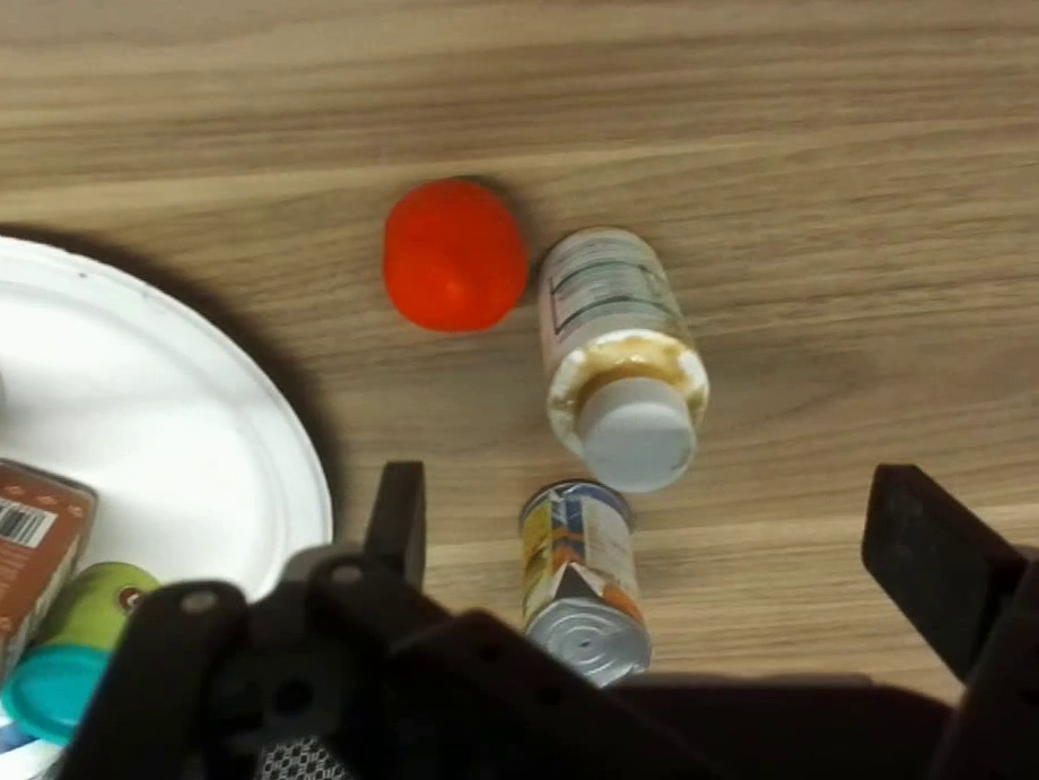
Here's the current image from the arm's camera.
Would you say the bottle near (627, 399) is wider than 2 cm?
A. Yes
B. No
A
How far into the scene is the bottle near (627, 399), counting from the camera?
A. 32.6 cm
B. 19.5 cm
B
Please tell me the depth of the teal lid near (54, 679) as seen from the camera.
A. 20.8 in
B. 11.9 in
B
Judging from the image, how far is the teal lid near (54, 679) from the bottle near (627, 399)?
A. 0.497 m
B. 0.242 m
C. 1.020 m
B
